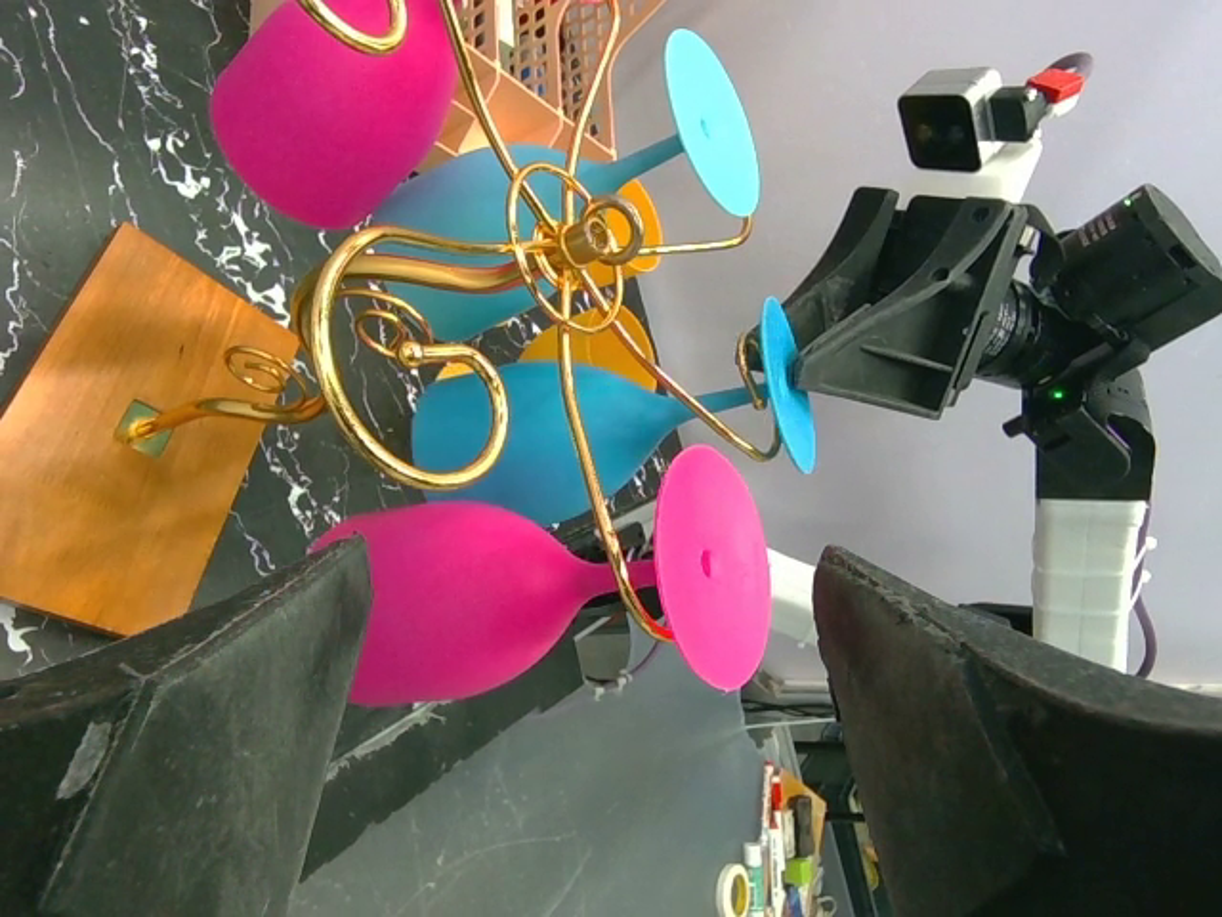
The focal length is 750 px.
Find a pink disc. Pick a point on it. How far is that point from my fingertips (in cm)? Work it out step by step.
Where the fingertips would meet: at (587, 559), depth ≈ 14.9 cm
Pink disc: at (711, 545), depth ≈ 23.5 cm
Ahead = object depth - fingertip depth = 23.5 - 14.9 = 8.6 cm
Right of the fingertips ≈ 3.8 cm
Down from the fingertips ≈ 0.7 cm
Distance = √(ahead² + right² + down²) = √(8.6² + 3.8² + 0.7²) = 9.4 cm
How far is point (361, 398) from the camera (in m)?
0.551
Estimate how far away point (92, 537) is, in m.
0.378
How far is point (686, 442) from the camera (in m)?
0.937
